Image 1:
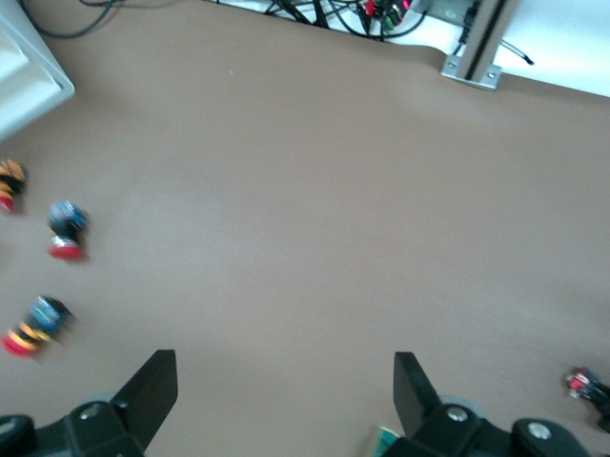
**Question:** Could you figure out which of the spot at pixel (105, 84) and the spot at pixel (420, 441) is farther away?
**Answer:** The spot at pixel (105, 84).

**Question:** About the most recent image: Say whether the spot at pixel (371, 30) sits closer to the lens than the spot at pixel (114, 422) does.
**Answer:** No.

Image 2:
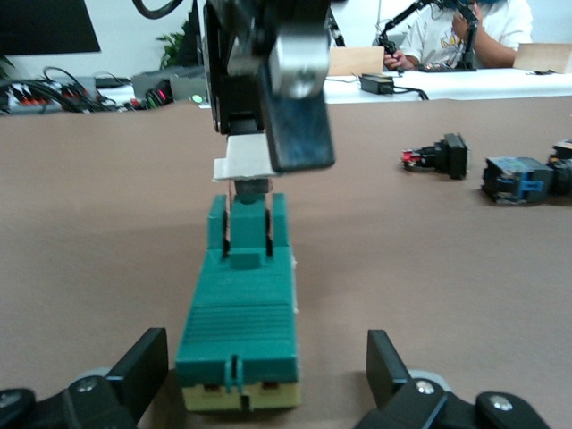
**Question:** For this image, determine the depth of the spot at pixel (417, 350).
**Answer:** Approximately 156 mm.

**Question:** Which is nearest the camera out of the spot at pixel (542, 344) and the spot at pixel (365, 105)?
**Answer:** The spot at pixel (542, 344).

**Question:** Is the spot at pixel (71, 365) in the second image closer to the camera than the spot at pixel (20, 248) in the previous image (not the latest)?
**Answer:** Yes.

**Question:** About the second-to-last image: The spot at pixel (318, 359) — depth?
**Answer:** Approximately 454 mm.

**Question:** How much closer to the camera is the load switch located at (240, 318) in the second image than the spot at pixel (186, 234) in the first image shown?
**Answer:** 389 mm.

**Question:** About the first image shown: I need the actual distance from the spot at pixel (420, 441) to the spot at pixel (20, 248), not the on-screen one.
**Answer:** Approximately 646 mm.

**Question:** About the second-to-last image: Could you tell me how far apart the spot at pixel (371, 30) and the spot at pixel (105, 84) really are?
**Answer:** Approximately 455 mm.

